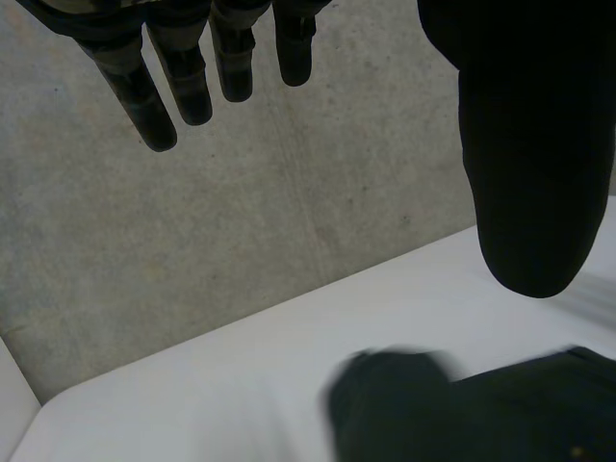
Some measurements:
What distance separates the spot at pixel <86, 136> from the camera? About 61.8 centimetres
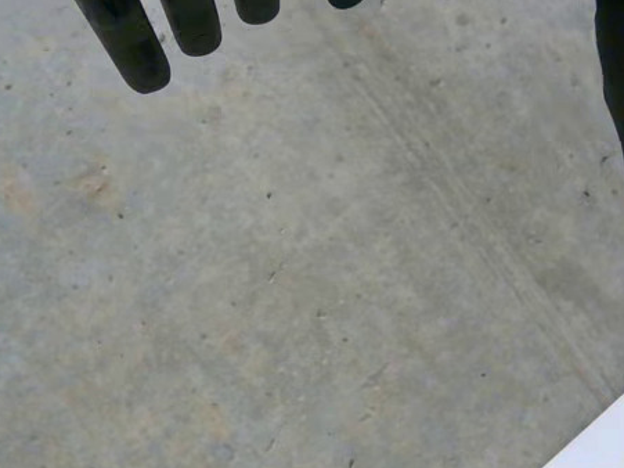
What distance separates the spot at pixel <154, 197> from the camera? About 46.6 centimetres
